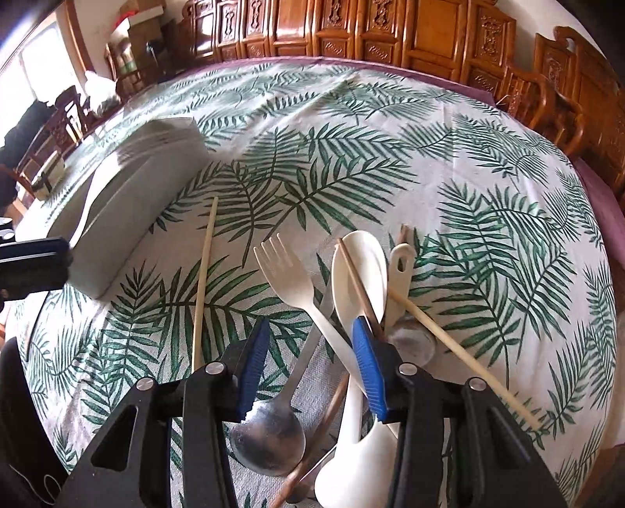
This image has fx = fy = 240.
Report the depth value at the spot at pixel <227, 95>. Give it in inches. It's 13.7in away.
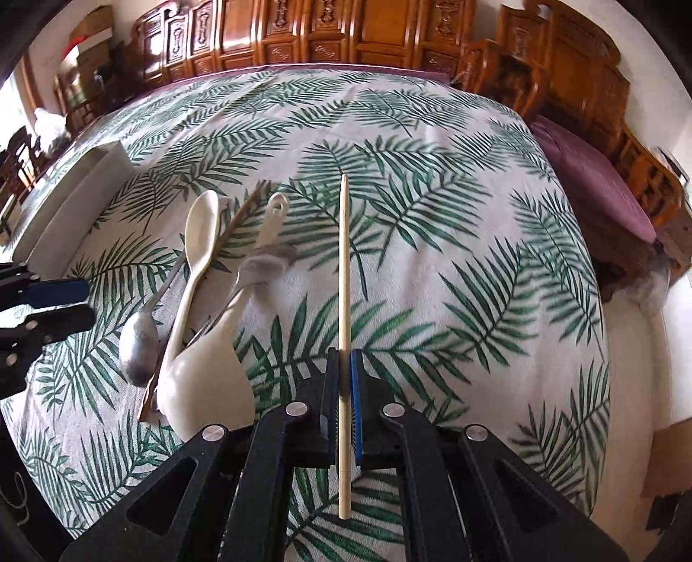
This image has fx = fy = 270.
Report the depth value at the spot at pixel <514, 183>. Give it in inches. It's 8.9in away.
